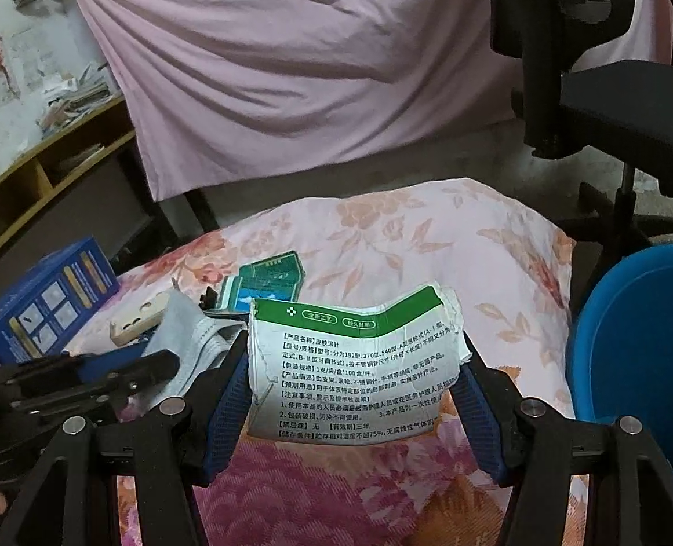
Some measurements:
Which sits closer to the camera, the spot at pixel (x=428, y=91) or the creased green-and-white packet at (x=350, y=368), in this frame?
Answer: creased green-and-white packet at (x=350, y=368)
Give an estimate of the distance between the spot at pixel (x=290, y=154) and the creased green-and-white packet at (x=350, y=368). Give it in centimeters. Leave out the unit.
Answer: 102.0
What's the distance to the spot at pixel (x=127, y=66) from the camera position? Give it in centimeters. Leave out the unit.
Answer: 90.1
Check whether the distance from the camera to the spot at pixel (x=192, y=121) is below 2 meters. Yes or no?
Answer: yes
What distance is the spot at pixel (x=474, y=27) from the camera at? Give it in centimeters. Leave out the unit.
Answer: 68.9
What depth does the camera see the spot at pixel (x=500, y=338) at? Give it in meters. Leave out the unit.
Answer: 0.170
